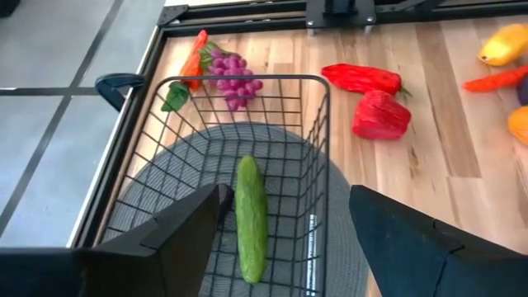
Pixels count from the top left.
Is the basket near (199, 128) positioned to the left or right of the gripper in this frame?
The answer is left.
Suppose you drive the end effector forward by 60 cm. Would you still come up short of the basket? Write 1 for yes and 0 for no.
0
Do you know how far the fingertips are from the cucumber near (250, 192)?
Something like 24.0 cm.
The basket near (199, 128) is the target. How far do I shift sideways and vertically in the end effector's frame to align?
To line the gripper up with the basket near (199, 128) in its own frame, it should move 12.4 cm left and 6.3 cm down.
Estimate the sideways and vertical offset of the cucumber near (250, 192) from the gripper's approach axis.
Move the gripper 3.1 cm left and 11.3 cm down.
